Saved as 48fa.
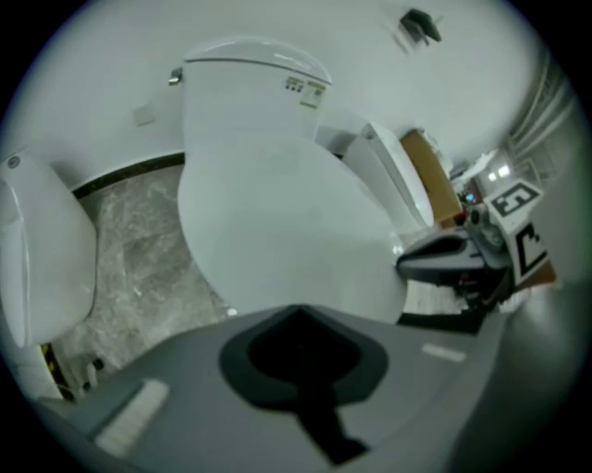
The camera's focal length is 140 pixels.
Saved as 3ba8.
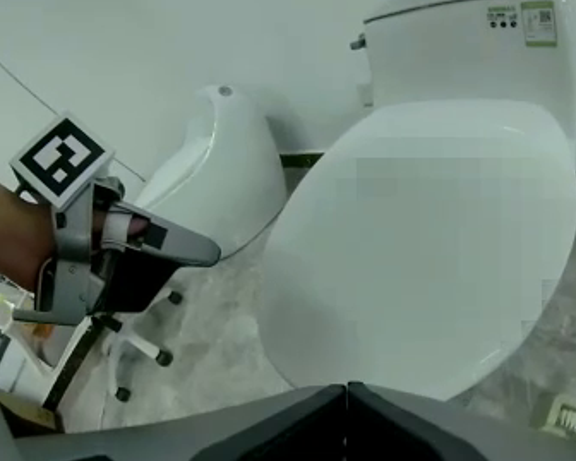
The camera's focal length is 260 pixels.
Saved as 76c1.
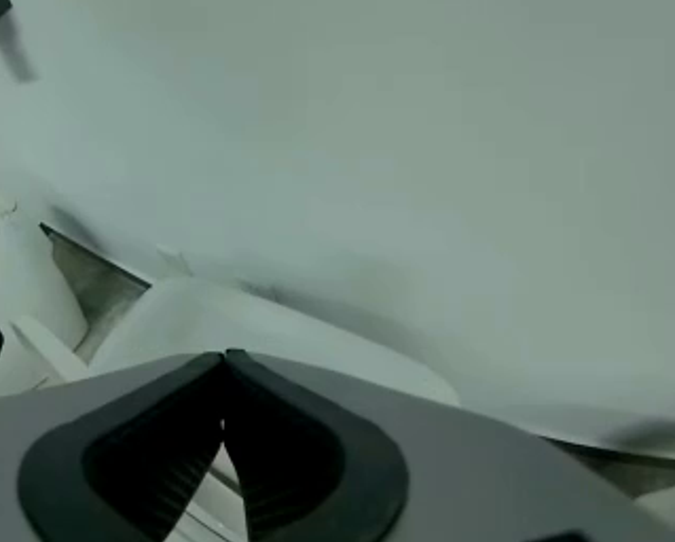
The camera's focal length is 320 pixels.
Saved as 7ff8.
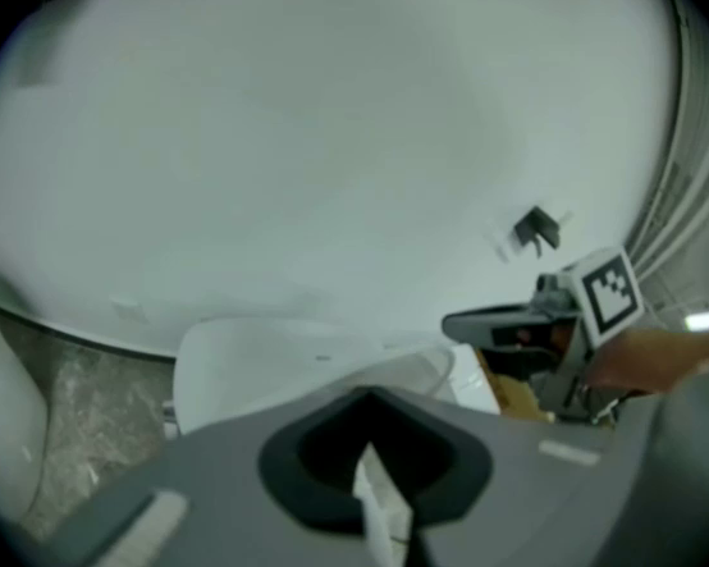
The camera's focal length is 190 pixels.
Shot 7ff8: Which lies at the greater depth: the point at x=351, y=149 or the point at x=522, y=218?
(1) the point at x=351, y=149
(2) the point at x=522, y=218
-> 2
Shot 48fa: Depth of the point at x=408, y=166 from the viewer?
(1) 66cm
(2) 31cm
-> 1
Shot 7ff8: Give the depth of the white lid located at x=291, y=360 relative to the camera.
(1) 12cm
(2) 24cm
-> 2
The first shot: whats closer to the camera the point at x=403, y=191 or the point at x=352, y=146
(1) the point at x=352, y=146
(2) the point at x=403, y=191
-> 2
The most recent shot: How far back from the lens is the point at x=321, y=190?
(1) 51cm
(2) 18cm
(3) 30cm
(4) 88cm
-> 3
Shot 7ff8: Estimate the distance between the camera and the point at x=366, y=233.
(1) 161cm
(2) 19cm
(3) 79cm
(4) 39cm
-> 4
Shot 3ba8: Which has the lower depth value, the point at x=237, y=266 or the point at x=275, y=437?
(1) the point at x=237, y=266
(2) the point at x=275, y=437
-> 2
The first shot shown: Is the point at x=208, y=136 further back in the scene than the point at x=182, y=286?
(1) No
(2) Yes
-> 1
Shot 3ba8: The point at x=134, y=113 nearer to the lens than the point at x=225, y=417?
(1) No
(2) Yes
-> 1
